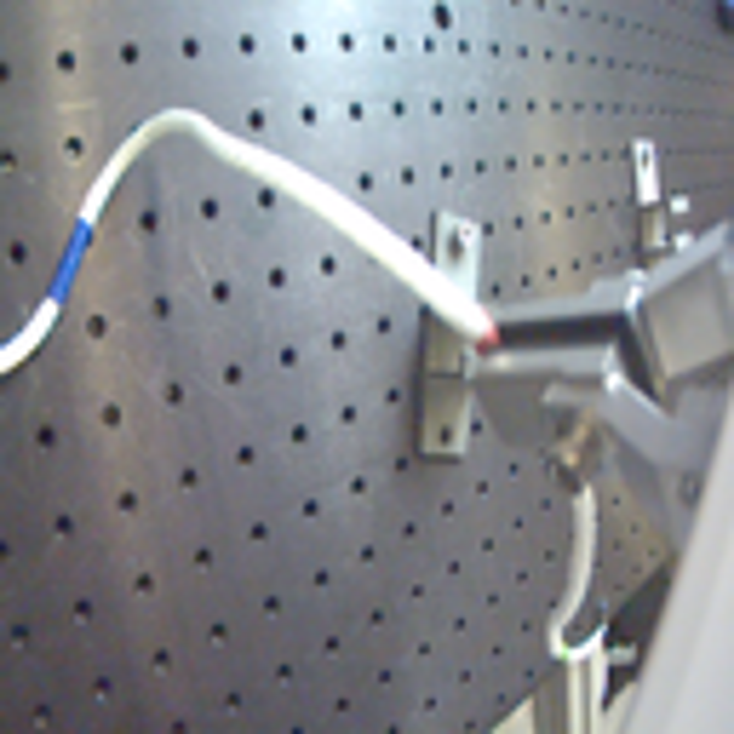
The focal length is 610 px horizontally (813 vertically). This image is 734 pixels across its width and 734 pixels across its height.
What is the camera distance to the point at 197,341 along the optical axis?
0.727 ft

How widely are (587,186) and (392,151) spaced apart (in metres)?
0.156

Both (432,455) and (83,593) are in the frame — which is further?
(432,455)

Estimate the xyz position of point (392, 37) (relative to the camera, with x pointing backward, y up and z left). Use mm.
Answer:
(-273, 121, -10)

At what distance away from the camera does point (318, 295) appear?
0.251 m

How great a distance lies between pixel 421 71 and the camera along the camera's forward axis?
28.2 centimetres

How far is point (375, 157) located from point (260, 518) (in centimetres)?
13.0

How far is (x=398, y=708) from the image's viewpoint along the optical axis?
0.923 ft

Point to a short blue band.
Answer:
(77, 260)

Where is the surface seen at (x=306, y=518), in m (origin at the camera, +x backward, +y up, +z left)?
(-0.250, -0.047, 0.028)

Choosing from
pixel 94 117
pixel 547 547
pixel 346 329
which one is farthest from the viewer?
pixel 547 547

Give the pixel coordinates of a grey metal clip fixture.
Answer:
(455, 375)

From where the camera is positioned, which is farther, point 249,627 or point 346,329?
point 346,329

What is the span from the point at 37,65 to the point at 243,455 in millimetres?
140

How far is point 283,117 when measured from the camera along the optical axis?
240mm

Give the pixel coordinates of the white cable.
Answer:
(260,157)

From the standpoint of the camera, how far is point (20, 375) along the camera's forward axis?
183mm

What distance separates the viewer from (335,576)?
0.259 metres

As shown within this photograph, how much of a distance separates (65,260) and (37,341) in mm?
23

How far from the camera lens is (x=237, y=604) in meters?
0.232
